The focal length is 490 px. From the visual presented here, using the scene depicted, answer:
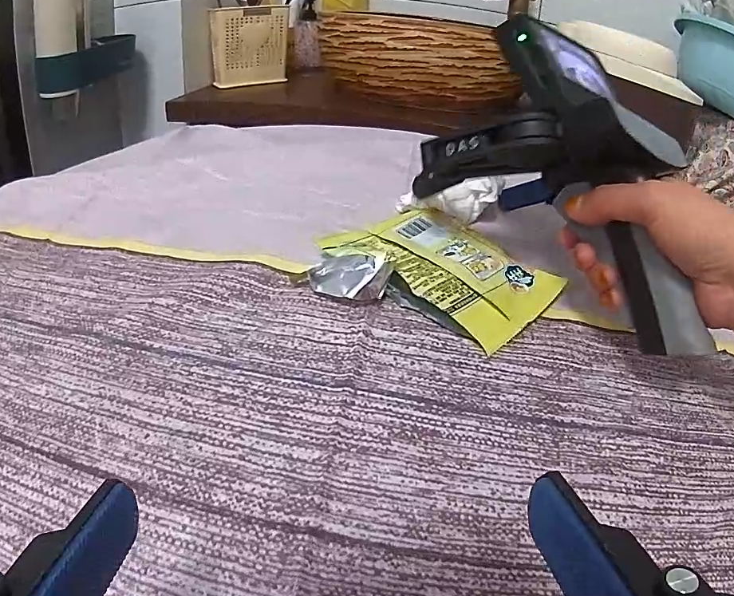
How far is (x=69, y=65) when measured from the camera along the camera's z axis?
579 millimetres

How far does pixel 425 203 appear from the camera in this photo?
359 mm

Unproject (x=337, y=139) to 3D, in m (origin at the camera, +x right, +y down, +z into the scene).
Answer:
(-0.030, -0.168, 0.498)

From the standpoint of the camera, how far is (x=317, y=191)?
0.384 metres

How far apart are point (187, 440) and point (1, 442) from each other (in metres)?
0.090

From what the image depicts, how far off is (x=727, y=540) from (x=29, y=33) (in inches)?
36.23

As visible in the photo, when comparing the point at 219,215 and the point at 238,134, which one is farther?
the point at 238,134

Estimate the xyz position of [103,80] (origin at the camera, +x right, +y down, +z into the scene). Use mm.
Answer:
(-451, -394, 708)

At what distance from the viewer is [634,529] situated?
16.5 centimetres

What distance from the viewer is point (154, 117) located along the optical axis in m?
0.819

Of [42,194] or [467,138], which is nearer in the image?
[467,138]

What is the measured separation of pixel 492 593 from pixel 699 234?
0.173 metres

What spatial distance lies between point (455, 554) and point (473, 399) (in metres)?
0.080

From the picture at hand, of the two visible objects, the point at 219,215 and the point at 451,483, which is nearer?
the point at 451,483

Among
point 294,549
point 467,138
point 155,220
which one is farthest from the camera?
point 155,220

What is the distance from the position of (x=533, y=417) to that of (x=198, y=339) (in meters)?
0.168

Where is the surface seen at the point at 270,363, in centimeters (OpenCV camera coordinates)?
(-4.6, 3.1, 22.7)

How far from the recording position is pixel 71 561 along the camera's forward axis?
68 millimetres

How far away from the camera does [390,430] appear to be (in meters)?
0.201

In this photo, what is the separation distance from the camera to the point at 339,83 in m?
0.747

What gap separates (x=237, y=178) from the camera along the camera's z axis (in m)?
0.393

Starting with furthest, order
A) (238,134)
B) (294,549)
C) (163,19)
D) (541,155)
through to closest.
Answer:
(163,19) > (238,134) > (541,155) > (294,549)

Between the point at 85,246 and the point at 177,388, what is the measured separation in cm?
16.6
